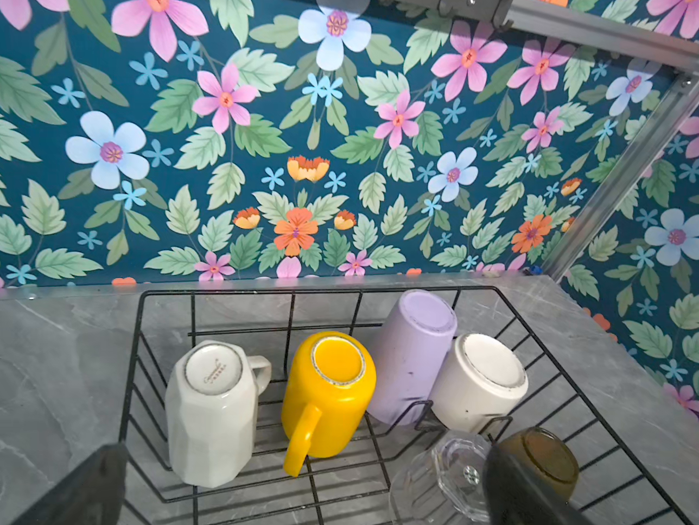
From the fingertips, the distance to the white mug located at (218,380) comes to 8 in.
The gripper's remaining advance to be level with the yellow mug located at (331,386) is 7 in.
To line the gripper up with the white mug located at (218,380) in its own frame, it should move 3 in left and 5 in down.
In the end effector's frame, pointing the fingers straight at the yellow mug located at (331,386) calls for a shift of 1 in right and 6 in down.
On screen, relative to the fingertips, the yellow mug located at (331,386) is higher.
